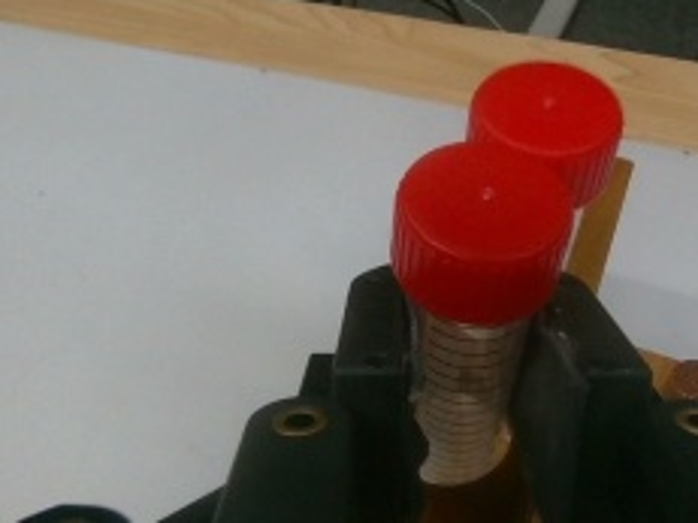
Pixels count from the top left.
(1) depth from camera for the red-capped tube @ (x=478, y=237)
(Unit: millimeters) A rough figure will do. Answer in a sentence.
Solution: I'd estimate 75 mm.
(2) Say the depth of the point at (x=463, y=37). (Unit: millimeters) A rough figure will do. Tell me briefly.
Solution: Somewhere near 368 mm.
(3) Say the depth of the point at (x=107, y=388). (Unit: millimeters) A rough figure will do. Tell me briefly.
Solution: Approximately 222 mm.
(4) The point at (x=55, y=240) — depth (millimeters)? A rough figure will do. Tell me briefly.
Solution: 270 mm.
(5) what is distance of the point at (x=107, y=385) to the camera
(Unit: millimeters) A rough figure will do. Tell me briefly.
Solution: 222 mm, roughly.
